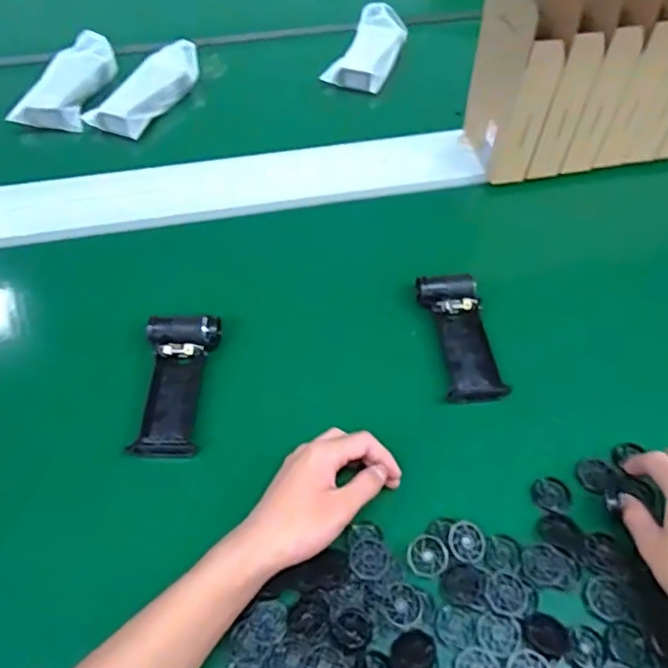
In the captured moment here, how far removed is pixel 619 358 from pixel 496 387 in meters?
0.346

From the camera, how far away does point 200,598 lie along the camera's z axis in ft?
1.360

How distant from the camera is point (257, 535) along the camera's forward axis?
437mm

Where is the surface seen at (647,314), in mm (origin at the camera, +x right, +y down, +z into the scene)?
(425, -29, 817)

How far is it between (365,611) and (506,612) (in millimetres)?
106

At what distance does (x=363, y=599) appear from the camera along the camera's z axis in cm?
46.4

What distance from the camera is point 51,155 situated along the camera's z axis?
2.822 ft

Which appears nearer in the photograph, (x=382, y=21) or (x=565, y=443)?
(x=565, y=443)

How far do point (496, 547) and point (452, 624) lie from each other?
0.071 meters

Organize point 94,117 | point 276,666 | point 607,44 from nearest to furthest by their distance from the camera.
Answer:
point 276,666, point 607,44, point 94,117

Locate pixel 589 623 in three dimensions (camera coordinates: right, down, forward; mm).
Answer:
(193, 218, 468)

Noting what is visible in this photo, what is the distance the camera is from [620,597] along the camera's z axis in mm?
473

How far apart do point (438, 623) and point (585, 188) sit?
1.997ft

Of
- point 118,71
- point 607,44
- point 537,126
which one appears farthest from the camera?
point 118,71

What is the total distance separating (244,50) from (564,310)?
671 millimetres

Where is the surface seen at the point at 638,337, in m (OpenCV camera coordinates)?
(0.415, 0.003, 0.822)

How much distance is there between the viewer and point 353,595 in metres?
0.465

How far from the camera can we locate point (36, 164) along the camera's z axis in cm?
86.4

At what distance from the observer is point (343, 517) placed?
1.476ft

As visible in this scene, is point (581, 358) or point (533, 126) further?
point (581, 358)

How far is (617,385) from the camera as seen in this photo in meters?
0.833

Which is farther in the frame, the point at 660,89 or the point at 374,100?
the point at 374,100

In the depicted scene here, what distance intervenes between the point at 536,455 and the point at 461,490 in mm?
118
